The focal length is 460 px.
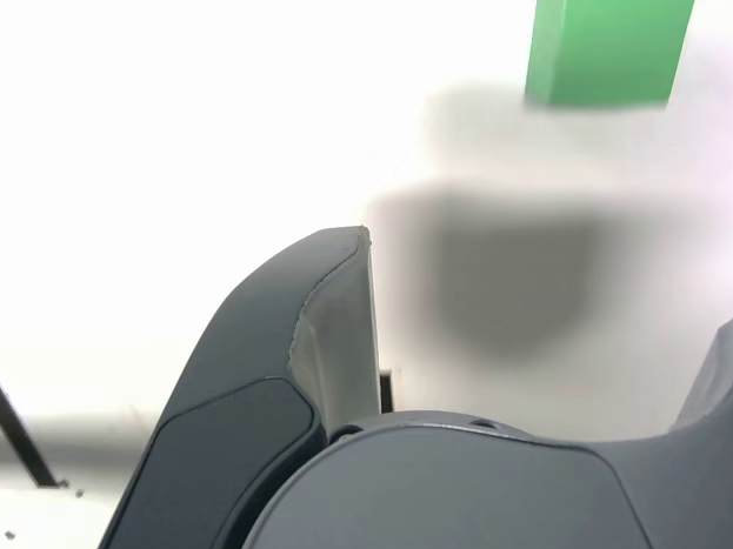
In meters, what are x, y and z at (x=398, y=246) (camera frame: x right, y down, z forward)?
(0.016, -0.014, 0.234)

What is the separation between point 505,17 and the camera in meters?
0.183

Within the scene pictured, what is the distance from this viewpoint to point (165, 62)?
0.204 metres

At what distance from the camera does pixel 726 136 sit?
0.642 ft

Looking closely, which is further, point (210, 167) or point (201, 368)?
point (210, 167)

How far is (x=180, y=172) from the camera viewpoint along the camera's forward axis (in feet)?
0.745

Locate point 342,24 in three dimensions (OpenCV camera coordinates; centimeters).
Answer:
(-1.0, -10.4, 19.0)

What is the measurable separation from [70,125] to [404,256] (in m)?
0.177

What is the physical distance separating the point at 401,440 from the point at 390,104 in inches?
6.79

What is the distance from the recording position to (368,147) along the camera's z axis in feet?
0.697

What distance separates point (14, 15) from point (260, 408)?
23.5 centimetres

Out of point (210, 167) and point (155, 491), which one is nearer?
point (155, 491)

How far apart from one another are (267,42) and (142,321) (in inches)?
6.86

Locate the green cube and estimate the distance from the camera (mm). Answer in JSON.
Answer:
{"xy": [608, 44], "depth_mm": 151}

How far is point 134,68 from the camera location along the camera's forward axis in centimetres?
20.6

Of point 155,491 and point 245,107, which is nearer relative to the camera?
point 155,491

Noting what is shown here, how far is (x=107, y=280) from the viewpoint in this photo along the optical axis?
0.261 meters

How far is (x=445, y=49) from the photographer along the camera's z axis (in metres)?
0.191
